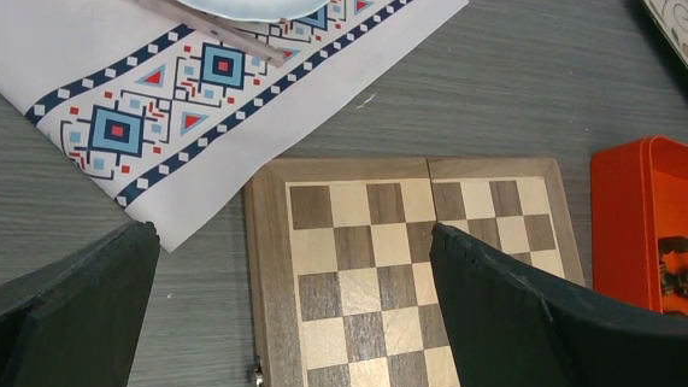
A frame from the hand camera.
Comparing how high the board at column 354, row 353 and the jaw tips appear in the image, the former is lower.
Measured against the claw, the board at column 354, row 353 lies right.
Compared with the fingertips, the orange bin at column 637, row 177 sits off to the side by 30.7cm right.
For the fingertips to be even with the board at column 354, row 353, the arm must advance 2.9cm.
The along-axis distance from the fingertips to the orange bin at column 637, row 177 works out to 18.4cm.
